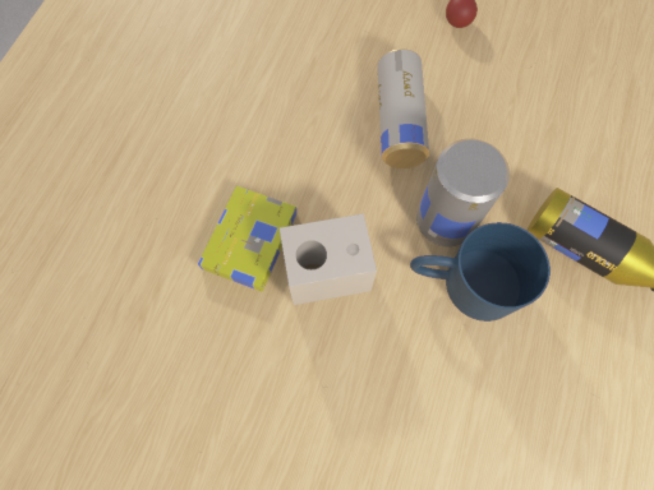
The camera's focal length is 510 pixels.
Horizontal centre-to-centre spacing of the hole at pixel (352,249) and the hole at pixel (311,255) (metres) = 0.04
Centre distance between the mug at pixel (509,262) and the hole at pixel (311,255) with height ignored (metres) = 0.18
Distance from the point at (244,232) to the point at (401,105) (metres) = 0.22
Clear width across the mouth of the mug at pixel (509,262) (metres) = 0.08
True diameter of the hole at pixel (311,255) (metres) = 0.03
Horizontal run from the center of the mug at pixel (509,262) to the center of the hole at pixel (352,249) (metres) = 0.14
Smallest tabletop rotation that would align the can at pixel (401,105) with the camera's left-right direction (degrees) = 90
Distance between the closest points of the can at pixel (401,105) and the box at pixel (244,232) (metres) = 0.11
